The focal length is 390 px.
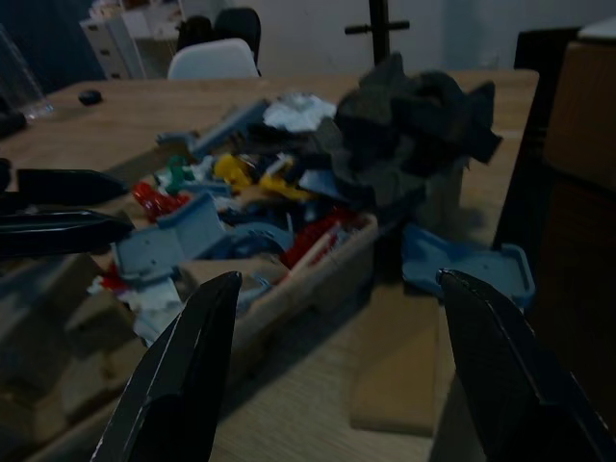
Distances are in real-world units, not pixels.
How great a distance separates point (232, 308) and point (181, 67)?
1.101m

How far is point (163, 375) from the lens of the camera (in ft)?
0.219

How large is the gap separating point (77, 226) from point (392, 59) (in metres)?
0.222

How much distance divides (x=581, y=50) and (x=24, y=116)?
3.111 ft

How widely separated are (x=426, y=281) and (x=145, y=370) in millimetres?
189

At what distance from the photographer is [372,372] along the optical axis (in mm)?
193

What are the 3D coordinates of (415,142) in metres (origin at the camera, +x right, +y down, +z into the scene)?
(0.066, -0.050, 0.239)

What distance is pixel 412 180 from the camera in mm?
224

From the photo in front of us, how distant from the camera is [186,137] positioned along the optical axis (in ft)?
1.300

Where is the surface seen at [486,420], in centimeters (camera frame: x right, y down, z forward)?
(3.7, 4.0, 8.0)

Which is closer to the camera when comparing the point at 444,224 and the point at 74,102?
the point at 444,224

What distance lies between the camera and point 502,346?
76mm

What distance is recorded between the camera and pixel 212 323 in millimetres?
80

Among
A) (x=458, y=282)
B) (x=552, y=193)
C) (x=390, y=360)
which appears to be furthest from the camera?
(x=552, y=193)

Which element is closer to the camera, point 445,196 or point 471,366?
point 471,366

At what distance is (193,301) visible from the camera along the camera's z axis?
0.086 meters

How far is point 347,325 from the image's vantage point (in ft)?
0.745

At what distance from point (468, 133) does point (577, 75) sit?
0.152m

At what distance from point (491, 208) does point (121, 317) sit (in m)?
0.271

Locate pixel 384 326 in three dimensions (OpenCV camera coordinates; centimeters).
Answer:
(4.3, 5.7, 21.7)

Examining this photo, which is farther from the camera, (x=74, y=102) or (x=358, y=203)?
(x=74, y=102)

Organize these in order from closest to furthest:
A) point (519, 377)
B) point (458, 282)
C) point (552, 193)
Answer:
point (519, 377) → point (458, 282) → point (552, 193)

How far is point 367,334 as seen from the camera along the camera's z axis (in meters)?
0.214
